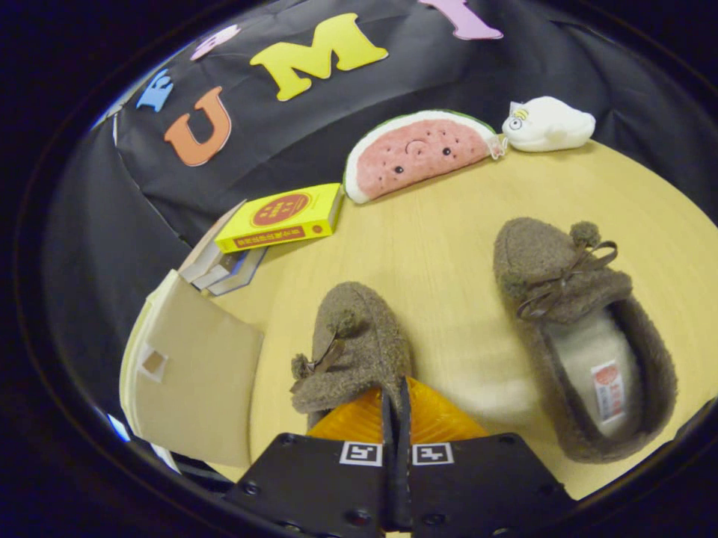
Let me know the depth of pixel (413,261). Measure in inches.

around 10.6 in

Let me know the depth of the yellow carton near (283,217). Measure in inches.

around 17.7 in

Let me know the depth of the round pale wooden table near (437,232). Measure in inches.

around 11.3 in

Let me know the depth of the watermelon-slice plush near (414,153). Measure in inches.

around 14.0 in

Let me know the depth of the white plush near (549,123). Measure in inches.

around 9.0 in

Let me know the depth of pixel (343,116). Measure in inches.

around 22.2 in

